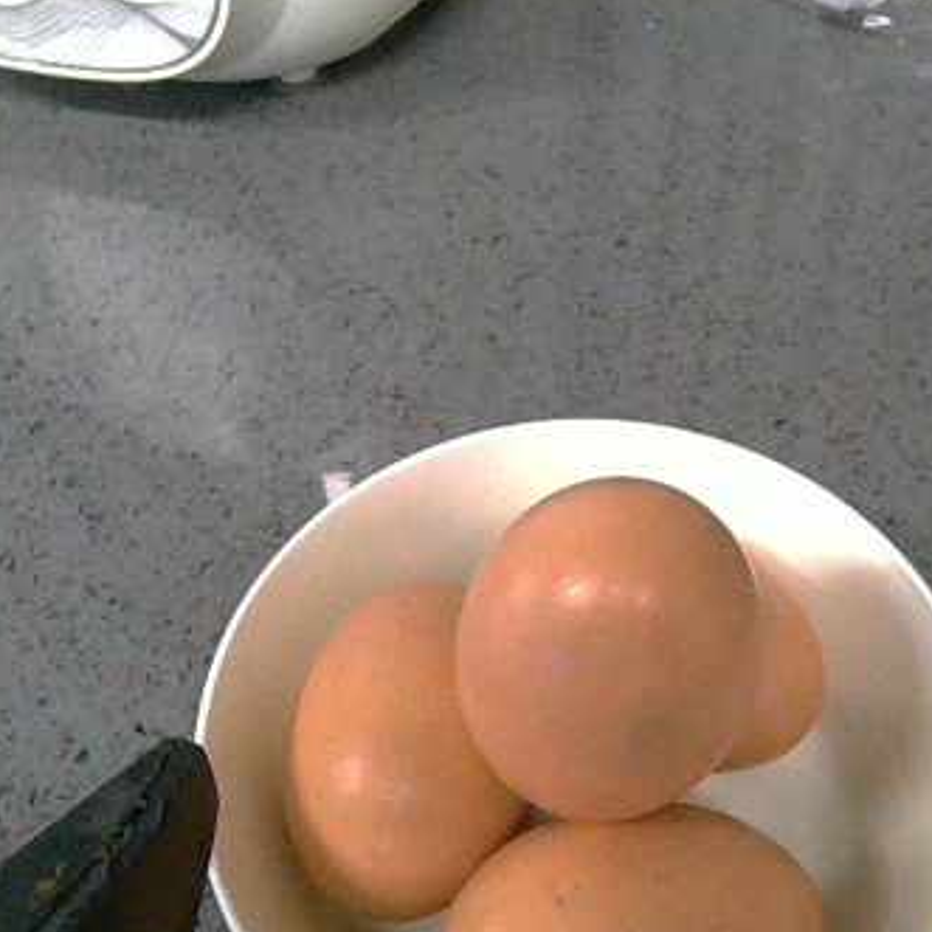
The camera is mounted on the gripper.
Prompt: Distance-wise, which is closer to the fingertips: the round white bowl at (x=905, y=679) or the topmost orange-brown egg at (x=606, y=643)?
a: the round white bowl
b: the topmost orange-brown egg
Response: b

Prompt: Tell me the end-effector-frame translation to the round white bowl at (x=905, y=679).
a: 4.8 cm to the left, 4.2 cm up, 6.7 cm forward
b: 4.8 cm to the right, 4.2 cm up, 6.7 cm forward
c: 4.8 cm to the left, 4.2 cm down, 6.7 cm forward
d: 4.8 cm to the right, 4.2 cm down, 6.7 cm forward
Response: d

